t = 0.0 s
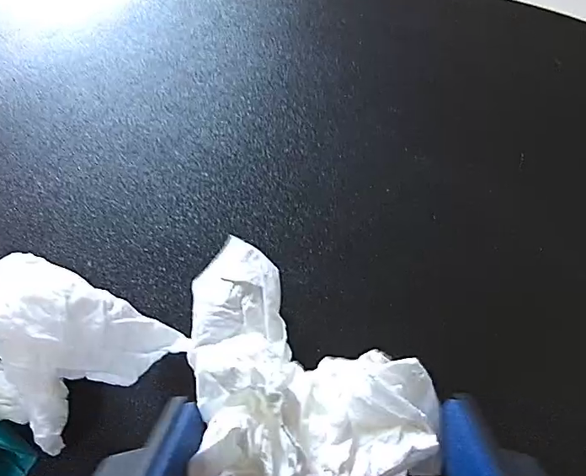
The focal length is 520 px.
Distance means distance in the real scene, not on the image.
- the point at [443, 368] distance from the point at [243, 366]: 58 mm
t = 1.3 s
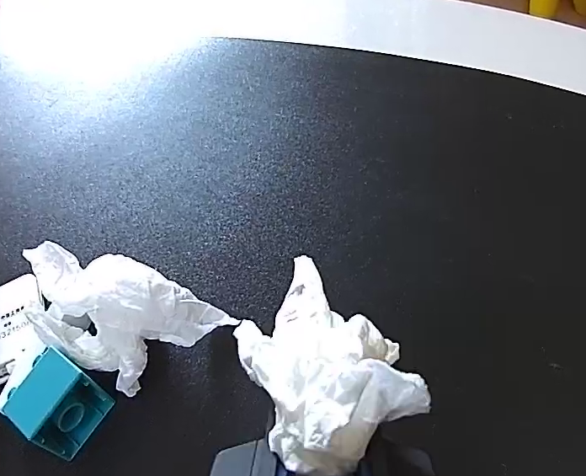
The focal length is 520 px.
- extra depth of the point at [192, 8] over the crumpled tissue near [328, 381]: 277 mm
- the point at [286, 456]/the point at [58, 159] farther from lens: The point at [58, 159]
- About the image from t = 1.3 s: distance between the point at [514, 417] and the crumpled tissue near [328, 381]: 117 mm
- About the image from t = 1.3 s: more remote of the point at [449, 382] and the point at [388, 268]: The point at [388, 268]
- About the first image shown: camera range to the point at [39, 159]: 184 mm
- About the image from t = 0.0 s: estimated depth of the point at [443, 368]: 135 mm
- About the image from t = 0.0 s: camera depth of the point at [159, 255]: 158 mm
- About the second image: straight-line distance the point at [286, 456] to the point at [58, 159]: 249 mm
